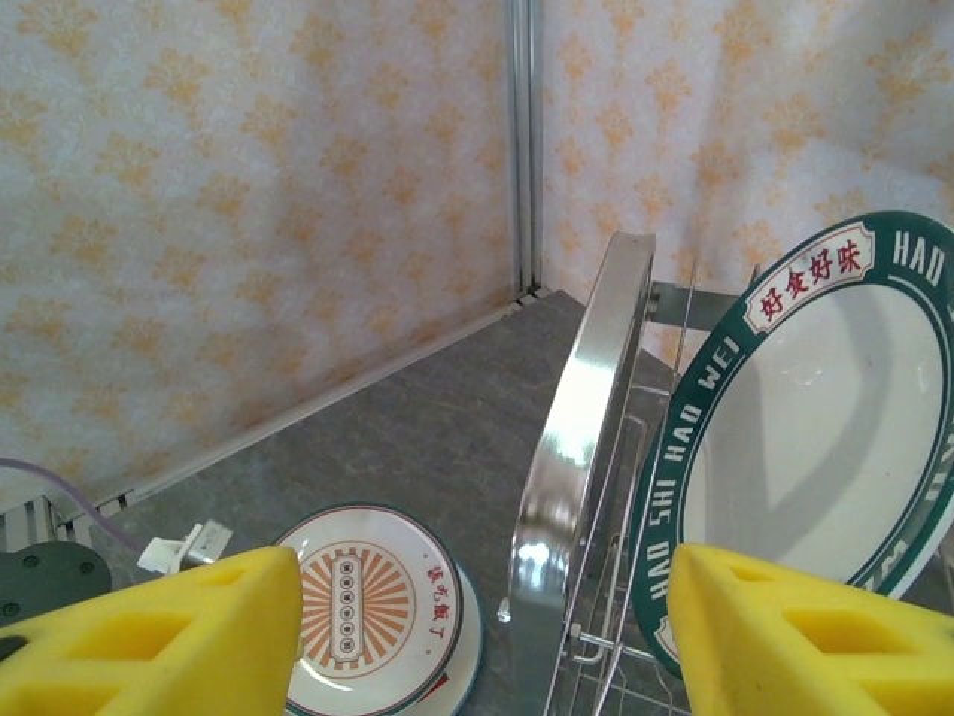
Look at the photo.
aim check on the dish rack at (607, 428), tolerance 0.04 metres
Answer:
No
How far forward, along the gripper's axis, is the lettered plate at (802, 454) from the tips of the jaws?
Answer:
Still 0.101 metres.
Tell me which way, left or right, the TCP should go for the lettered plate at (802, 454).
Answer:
From what I can see, right.
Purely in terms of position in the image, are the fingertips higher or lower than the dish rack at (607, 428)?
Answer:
In the image, the fingertips appear lower than the dish rack at (607, 428).
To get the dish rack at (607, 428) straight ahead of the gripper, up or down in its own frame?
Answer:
In the tool frame, pointing straight at the dish rack at (607, 428) requires the gripper to move down.
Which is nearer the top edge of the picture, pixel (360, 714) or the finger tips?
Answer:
The finger tips are closer to the top edge than pixel (360, 714).
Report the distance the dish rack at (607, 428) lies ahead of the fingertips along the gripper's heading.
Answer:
0.102 metres along the approach axis.
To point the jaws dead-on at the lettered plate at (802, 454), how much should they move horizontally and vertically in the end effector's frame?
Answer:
The gripper should go 0.114 metres right and 0.050 metres down.
